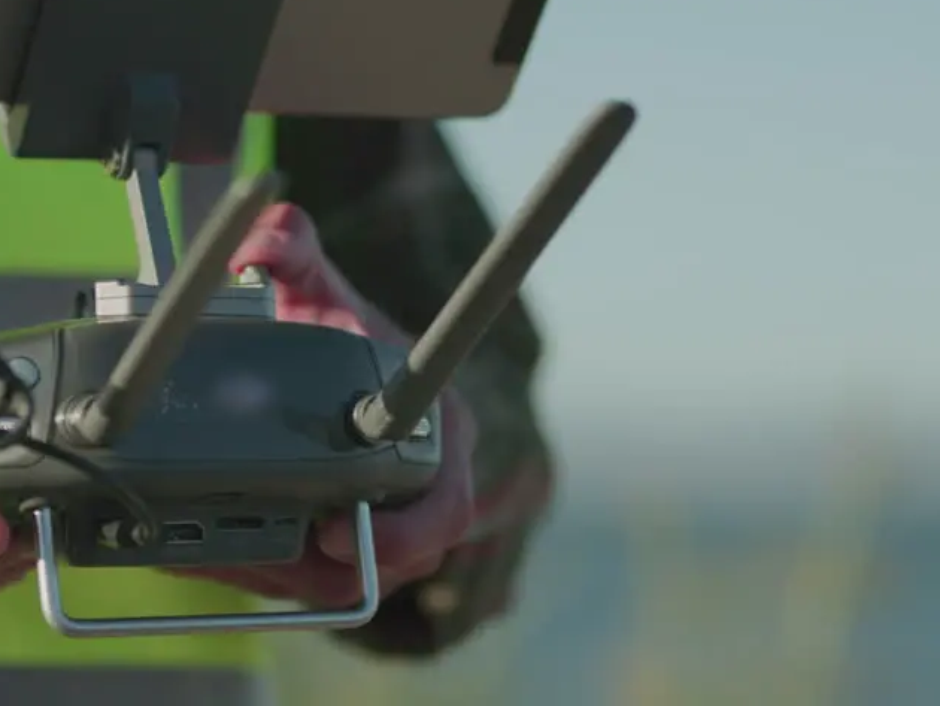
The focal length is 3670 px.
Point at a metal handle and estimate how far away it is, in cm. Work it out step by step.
Pixel: (215, 617)
Edge pixels: (41, 597), (379, 597)
Size in the image = 379 − 41 = 338 px
Real size ≈ 8.6 cm
Distance from the camera = focal length × real size ÷ size in the image = 3670 × 8.6 ÷ 338 = 93.4 cm
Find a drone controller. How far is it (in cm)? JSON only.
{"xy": [200, 408], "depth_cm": 91.4}
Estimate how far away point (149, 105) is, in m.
1.007
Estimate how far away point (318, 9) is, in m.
1.055
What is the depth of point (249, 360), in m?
0.925
